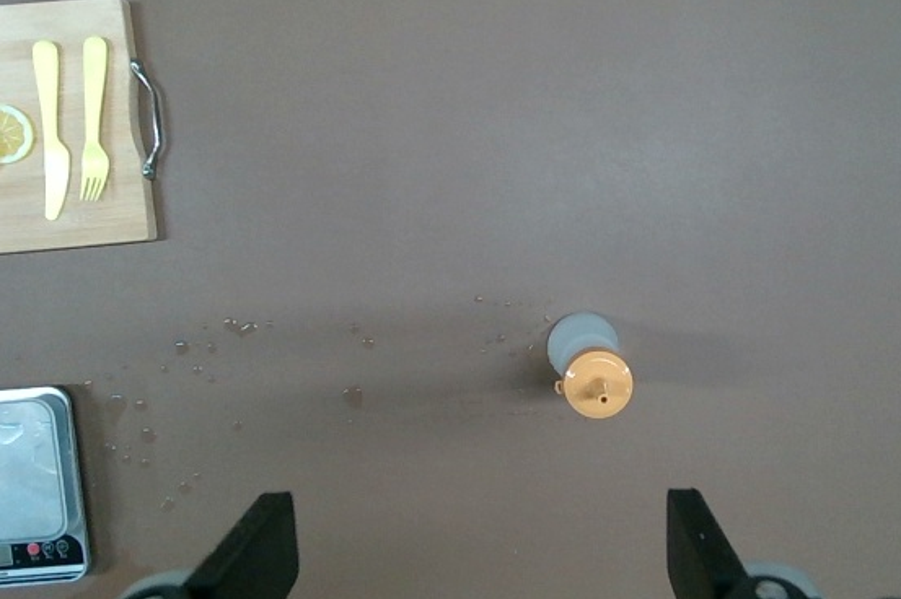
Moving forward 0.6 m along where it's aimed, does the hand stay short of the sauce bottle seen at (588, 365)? no
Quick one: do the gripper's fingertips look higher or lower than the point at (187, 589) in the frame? higher
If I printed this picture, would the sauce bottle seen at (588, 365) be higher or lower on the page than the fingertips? higher
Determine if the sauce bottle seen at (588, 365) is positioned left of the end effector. no
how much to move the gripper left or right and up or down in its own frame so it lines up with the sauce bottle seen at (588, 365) right: 0.062 m, down: 0.049 m
